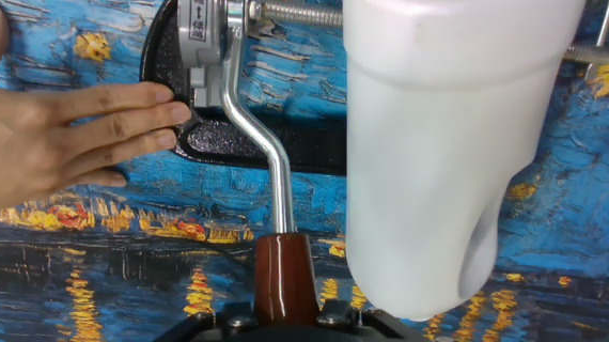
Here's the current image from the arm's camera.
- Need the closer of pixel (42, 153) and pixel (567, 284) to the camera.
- pixel (42, 153)
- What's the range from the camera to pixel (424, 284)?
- 34.7cm
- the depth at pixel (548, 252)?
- 46.6cm
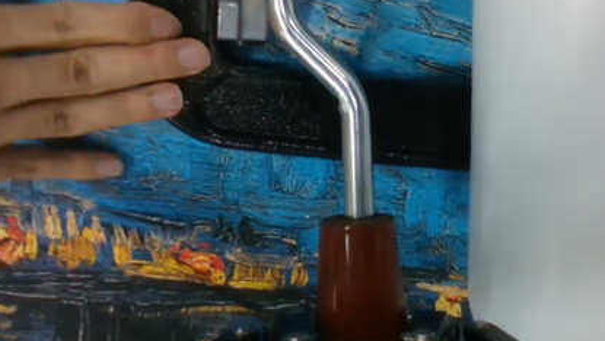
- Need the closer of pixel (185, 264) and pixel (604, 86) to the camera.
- pixel (604, 86)
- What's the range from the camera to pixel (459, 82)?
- 32.3cm
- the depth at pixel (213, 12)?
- 30.2cm
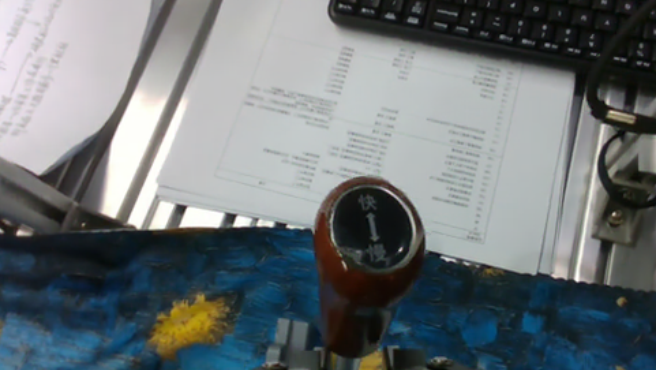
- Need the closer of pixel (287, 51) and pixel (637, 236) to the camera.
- pixel (637, 236)
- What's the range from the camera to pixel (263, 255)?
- 46.0cm
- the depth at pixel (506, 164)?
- 47.1cm
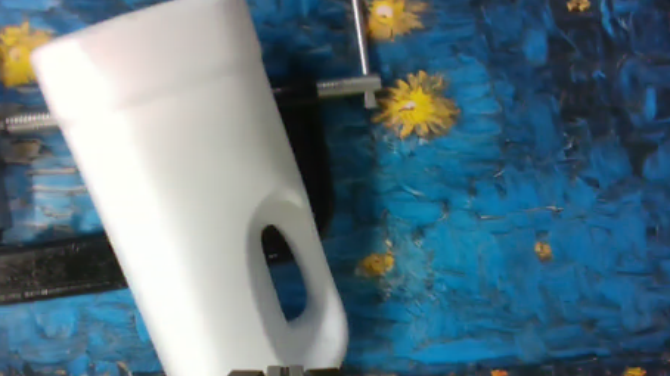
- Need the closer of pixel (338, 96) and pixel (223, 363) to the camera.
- pixel (223, 363)
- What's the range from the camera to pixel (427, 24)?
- 49.1cm
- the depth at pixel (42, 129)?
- 46.3cm
